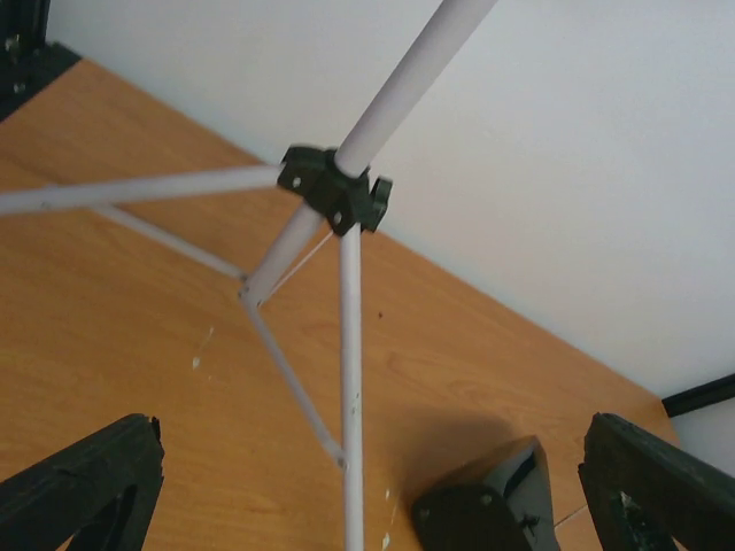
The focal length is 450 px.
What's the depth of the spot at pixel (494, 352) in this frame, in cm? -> 63.2
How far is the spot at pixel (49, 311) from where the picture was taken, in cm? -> 32.1
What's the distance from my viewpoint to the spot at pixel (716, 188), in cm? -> 55.4
